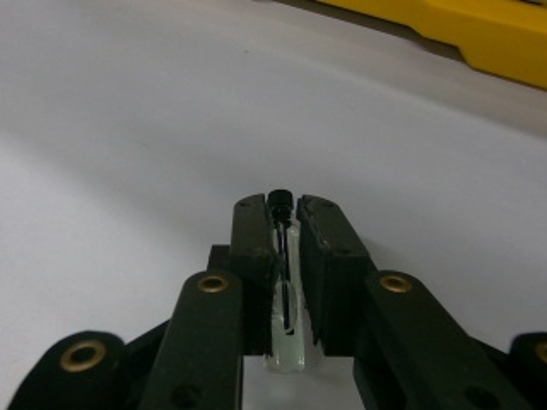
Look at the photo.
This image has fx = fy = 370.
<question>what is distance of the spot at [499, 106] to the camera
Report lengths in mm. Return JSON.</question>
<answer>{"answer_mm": 161}</answer>
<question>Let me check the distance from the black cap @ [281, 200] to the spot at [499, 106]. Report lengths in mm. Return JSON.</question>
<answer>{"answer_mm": 114}</answer>
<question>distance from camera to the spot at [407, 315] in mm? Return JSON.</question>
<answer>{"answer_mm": 63}</answer>
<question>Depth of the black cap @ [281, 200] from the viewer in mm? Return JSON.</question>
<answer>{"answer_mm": 107}</answer>
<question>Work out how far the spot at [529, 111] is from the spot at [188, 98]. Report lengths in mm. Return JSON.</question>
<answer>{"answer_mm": 146}</answer>
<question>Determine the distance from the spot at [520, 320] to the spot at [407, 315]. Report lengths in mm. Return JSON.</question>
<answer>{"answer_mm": 78}</answer>
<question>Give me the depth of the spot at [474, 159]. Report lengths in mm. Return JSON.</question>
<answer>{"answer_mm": 148}</answer>
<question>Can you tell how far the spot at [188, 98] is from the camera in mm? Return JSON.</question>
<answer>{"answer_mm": 173}</answer>
